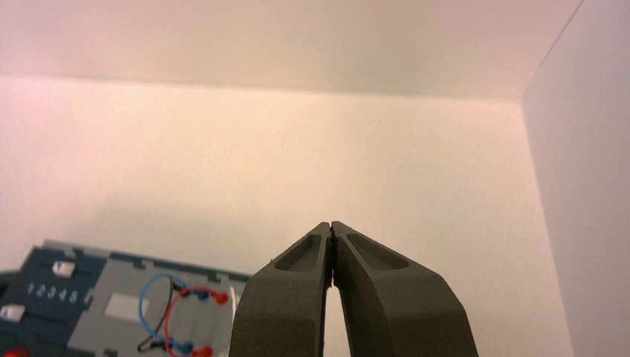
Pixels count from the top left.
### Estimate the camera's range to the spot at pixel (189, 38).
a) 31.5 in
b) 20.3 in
b

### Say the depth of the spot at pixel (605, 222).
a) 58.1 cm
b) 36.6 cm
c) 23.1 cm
b

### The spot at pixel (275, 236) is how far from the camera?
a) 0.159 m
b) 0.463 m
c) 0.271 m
b

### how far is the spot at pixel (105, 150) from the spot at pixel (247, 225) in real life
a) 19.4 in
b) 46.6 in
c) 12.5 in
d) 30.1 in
c

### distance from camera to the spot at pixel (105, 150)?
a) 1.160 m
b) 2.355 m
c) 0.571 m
c

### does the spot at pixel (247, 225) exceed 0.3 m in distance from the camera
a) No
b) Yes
b

